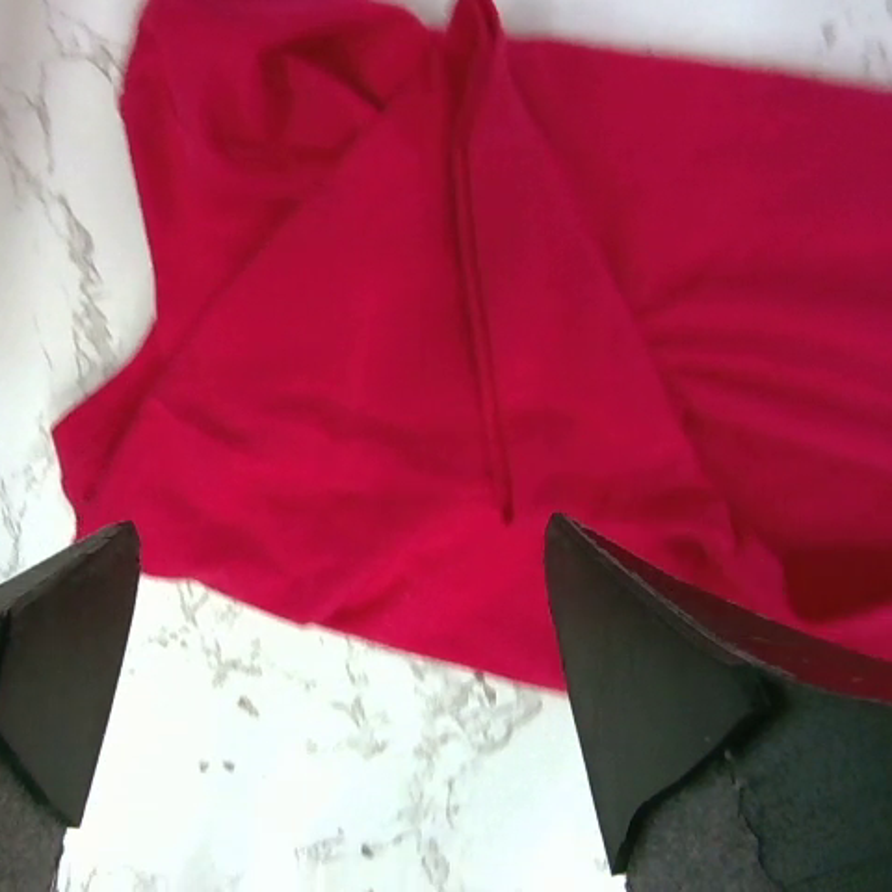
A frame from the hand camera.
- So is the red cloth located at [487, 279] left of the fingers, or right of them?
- right
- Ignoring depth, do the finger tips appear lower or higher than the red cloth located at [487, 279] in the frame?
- lower
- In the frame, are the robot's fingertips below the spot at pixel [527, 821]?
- no
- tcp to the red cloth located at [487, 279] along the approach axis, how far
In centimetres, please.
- roughly 10.8 cm
